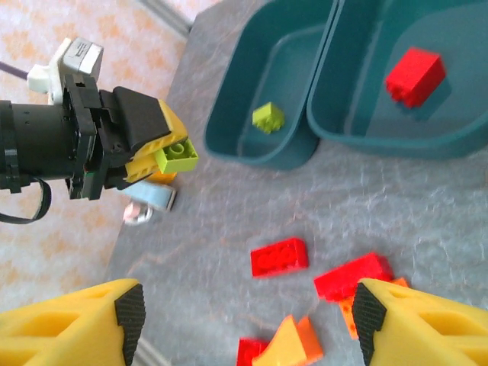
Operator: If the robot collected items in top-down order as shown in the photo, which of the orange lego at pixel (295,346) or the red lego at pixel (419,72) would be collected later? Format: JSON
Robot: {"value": "the orange lego"}
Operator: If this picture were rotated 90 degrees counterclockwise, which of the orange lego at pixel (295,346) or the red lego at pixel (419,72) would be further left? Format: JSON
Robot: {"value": "the red lego"}
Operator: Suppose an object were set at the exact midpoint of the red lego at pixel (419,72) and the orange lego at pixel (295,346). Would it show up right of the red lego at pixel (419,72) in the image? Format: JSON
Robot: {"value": "no"}
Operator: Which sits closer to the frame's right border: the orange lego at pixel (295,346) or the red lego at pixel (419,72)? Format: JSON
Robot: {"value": "the red lego"}
